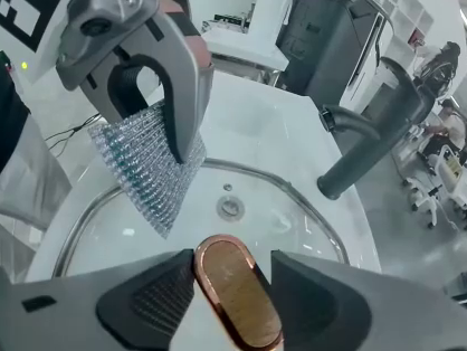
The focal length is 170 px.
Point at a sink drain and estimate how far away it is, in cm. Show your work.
Location: (230, 207)
Opposite edges: (220, 198), (239, 217)
Apparent size = √((239 − 220)² + (217 − 198)²) = 27 px
Physical size ≈ 3.2 cm
Depth = focal length × physical size ÷ apparent size = 170 × 3.2 ÷ 27 = 20.1 cm
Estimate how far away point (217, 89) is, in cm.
38.6
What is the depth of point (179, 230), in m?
0.168
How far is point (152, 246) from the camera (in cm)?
15.1
